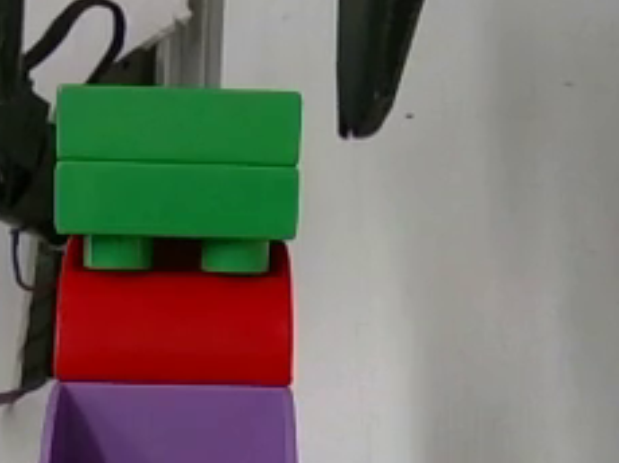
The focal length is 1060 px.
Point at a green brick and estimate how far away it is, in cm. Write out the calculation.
Pixel: (106, 122)
Endpoints: (57, 122), (299, 129)
Apparent size = √((299 - 57)² + (129 - 122)²) = 242 px
Physical size ≈ 3.1 cm
Distance = focal length × physical size / apparent size = 1060 × 3.1 / 242 = 13.6 cm
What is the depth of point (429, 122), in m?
0.449
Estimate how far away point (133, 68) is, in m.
0.631
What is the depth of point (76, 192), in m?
0.135
